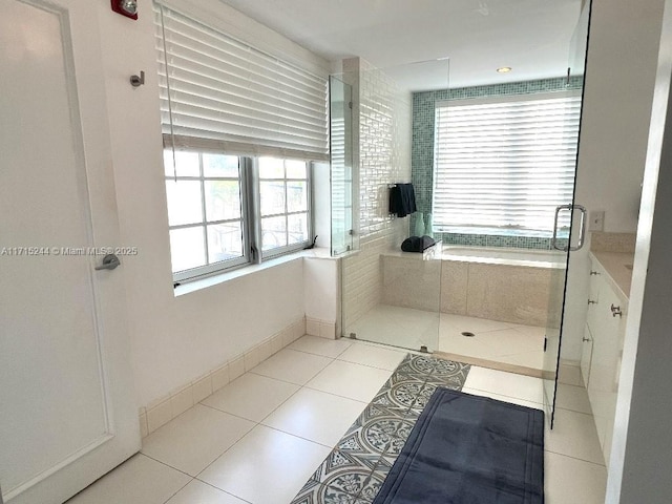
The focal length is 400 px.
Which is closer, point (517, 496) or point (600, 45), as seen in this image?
point (517, 496)

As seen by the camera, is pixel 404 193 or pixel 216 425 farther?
pixel 404 193

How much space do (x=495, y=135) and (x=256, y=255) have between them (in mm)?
2963

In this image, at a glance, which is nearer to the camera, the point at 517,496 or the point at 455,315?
the point at 517,496

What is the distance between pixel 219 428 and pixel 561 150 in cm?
398

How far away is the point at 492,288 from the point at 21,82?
353 cm

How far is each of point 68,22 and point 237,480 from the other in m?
1.93

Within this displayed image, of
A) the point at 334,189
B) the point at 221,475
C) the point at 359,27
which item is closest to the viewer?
the point at 221,475

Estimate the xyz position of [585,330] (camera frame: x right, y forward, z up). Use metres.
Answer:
(1.49, 2.40, -0.47)

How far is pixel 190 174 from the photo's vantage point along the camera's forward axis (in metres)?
2.36

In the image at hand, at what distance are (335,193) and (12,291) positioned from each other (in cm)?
228

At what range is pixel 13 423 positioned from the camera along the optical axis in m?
1.43

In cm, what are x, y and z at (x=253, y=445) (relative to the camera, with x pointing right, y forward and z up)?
(-40, 197, -94)

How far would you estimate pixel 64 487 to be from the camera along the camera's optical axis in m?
1.61

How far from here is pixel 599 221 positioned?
2408 millimetres

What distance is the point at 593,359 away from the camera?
2018mm

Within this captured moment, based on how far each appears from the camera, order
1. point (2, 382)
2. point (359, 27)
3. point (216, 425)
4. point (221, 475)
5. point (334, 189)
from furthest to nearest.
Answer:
point (334, 189), point (359, 27), point (216, 425), point (221, 475), point (2, 382)

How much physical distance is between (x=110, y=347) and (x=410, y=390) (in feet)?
5.43

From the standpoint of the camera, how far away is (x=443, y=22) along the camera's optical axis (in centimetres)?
257

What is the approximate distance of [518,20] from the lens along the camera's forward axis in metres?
2.57

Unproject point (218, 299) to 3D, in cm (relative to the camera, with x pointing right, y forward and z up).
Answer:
(-71, 244, -29)

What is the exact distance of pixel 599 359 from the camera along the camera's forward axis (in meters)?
1.88

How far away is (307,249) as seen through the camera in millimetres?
3498
